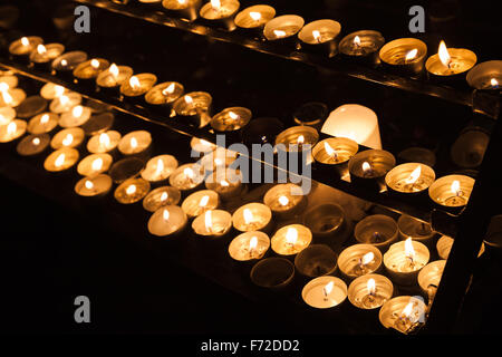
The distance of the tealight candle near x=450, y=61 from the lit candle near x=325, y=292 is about 8.7 inches.
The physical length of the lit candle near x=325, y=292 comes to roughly 1.5 inches.
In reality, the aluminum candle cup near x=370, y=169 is 1.5 inches wide.
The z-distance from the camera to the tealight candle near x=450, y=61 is 24.7 inches.
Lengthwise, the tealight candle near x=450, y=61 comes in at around 1.5 inches.
